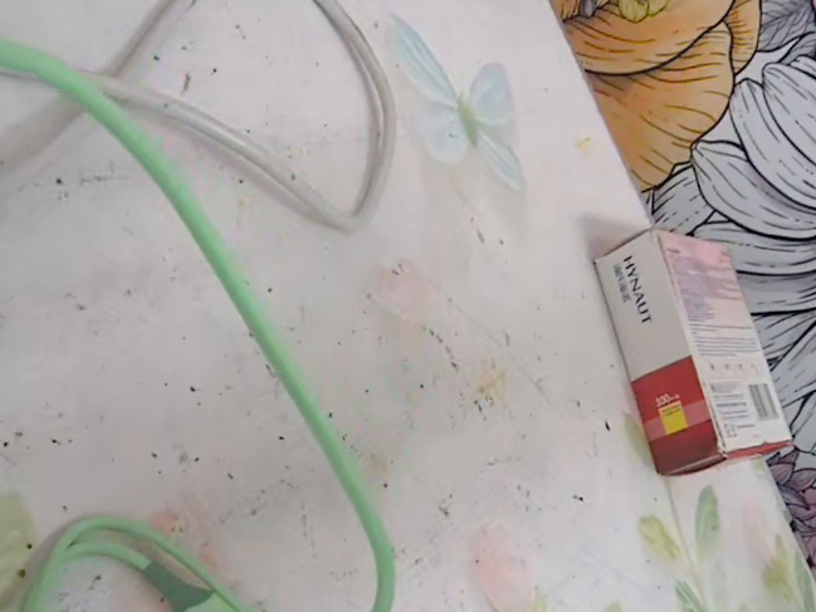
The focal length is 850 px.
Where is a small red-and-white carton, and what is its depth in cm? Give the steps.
Location: (704, 388)
Edges: (654, 230), (726, 459)
Apparent size = √((726 − 654)² + (459 − 230)²) = 240 px
True size ≈ 13.3 cm
Depth = focal length × true size ÷ apparent size = 850 × 13.3 ÷ 240 = 47.1 cm
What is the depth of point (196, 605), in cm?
27.7
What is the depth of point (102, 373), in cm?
28.0
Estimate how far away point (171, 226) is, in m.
0.32
